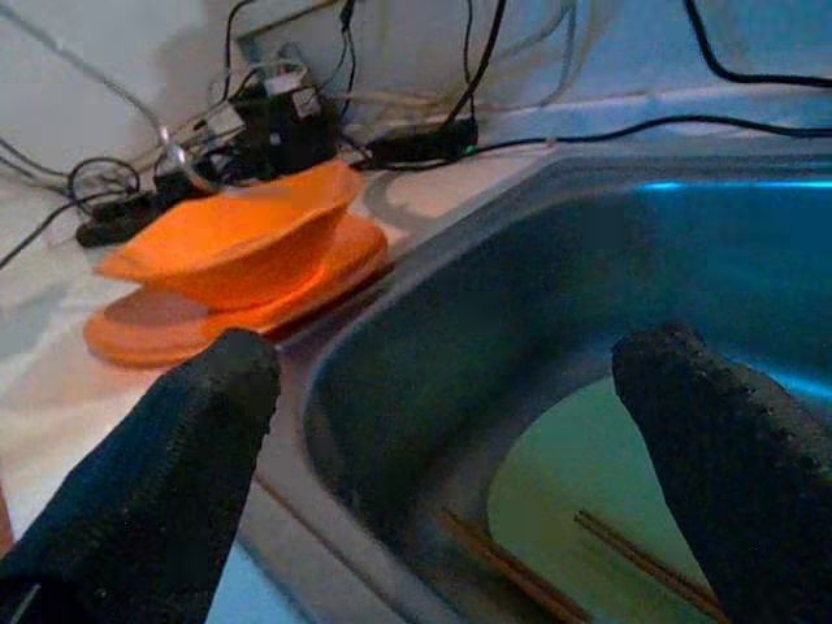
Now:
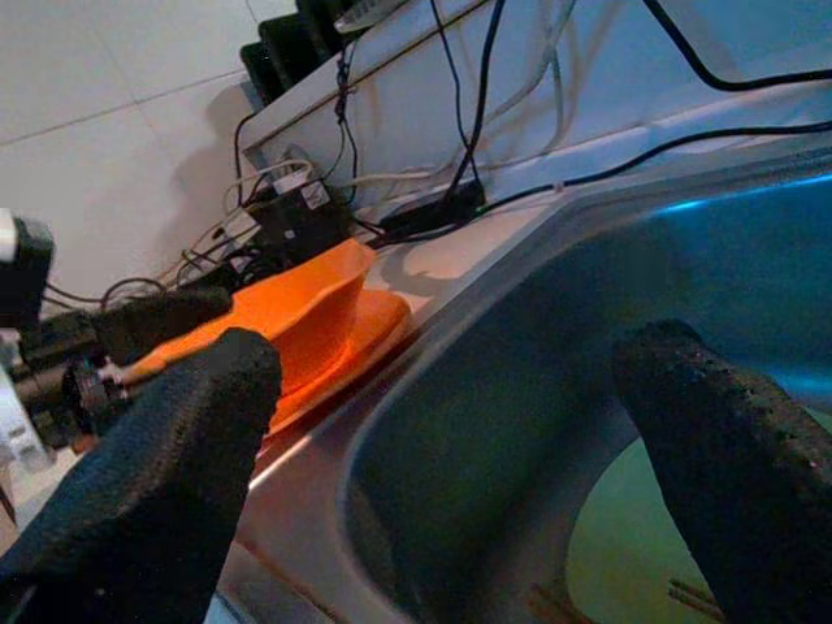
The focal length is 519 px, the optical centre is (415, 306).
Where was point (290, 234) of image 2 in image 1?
[276, 140]
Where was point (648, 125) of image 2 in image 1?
[648, 96]
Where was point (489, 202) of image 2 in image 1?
[481, 143]
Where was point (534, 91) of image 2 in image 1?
[547, 39]
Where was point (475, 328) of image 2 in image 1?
[447, 270]
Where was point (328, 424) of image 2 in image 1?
[298, 338]
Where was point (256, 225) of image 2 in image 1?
[241, 126]
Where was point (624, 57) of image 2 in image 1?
[640, 22]
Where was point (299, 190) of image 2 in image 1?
[290, 94]
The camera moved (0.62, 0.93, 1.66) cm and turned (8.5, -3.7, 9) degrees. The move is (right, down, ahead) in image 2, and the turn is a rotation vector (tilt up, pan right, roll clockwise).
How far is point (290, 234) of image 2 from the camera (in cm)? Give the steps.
In image 1: (276, 140)
Lens distortion: small
Corrected for the turn = (276, 140) rotated by (-8.5, 3.7, -9) degrees = (298, 243)
Shift in y = 243 - 234 = 9 px, too small to triangulate
Depth by eye ~ 77.9 cm
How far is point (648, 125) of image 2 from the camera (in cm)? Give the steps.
In image 1: (648, 96)
Lens distortion: small
Corrected for the turn = (648, 96) rotated by (-8.5, 3.7, -9) degrees = (646, 141)
Shift in y = 141 - 125 = 16 px
Pixels from centre = 141 - 306 = -165 px
Depth = (focal length * move down - pixels from centre * move ahead) / shift = (519 * 0.93 - (-165) * 1.66) / 16 = (482.67 - (-273.9)) / 16 = 756.57 / 16 = 47.3 cm
